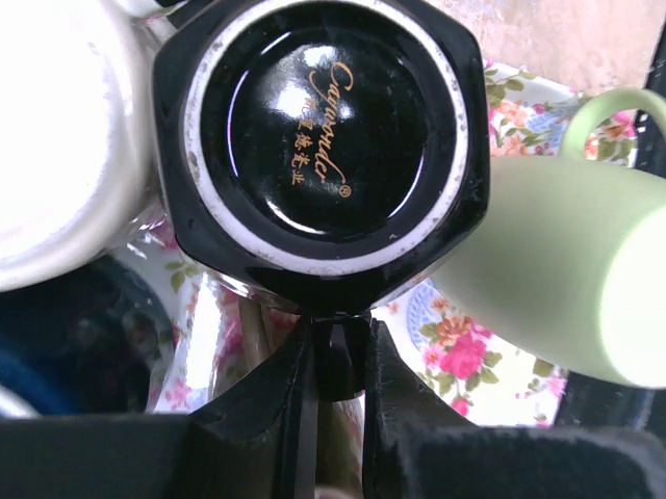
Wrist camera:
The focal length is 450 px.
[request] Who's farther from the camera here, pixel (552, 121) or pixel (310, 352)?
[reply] pixel (552, 121)
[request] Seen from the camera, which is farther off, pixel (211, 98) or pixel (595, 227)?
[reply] pixel (595, 227)
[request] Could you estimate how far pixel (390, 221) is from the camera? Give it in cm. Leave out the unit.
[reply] 9.3
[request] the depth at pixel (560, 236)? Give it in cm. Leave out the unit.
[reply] 13.2
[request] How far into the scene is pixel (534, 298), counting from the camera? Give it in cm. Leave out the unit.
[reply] 14.1
